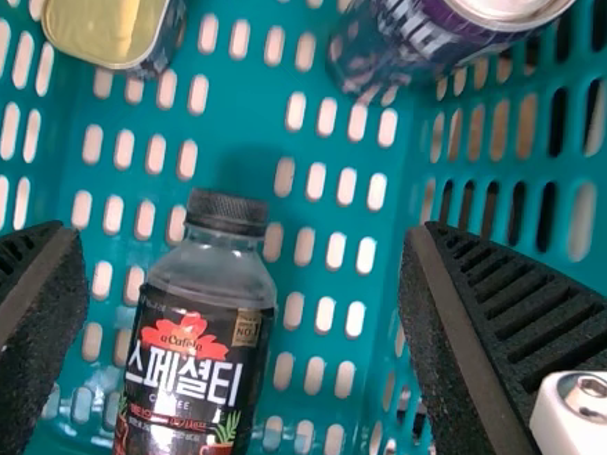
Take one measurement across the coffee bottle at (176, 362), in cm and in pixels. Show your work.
Real span ~ 6.1 cm
Edges: (129, 353), (262, 379)
Apparent span = sqrt((262 - 129)**2 + (379 - 353)**2) = 136 px
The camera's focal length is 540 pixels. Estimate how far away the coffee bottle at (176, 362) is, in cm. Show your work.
Depth = focal length * real span / apparent span = 540 * 6.1 / 136 = 24.2 cm
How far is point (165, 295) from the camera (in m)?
0.24
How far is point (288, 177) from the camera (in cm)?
30.5
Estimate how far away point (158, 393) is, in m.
0.23
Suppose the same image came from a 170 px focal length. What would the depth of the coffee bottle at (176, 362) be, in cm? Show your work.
Depth = focal length * real span / apparent span = 170 * 6.1 / 136 = 7.6 cm
